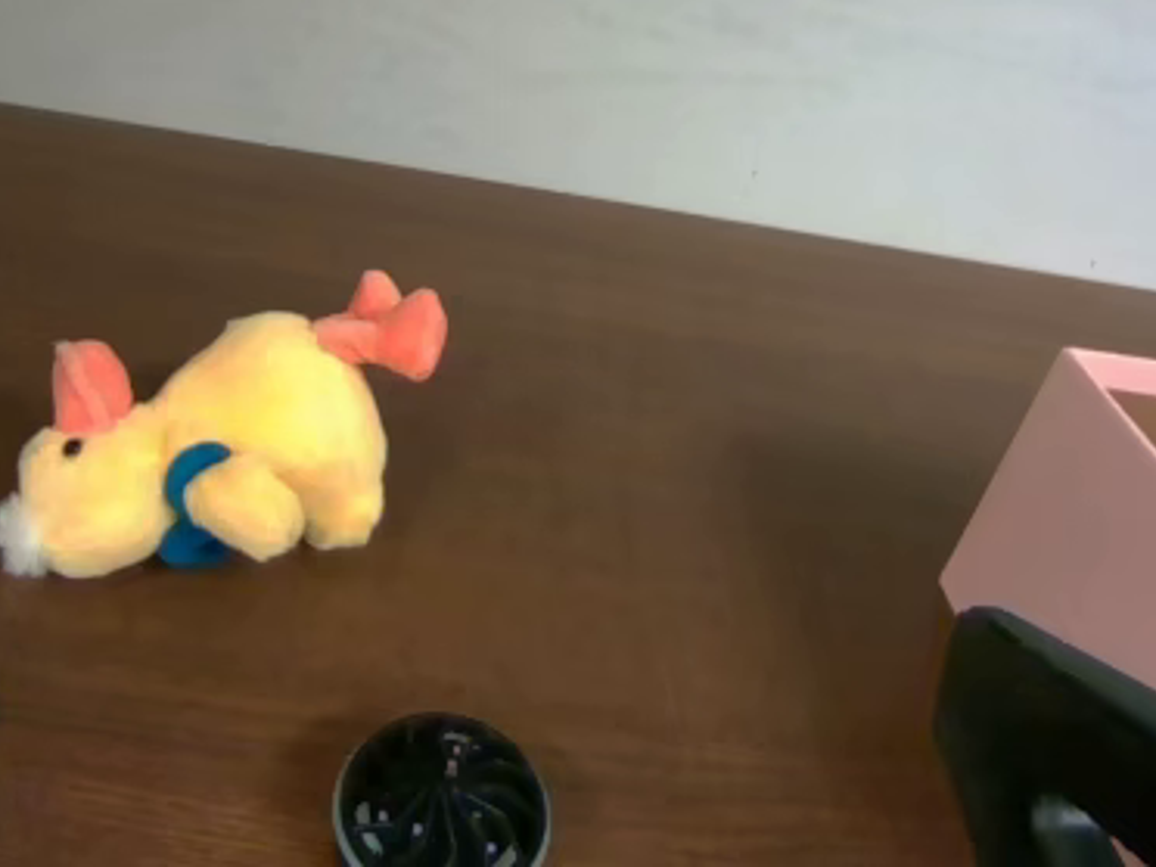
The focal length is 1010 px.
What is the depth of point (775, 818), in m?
0.273
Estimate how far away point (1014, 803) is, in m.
0.084
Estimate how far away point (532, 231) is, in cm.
56.6
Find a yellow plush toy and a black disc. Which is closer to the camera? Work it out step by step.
Yellow plush toy: at (212, 473), depth ≈ 29.9 cm
Black disc: at (442, 800), depth ≈ 23.7 cm
Depths: 23.7 < 29.9
Answer: black disc
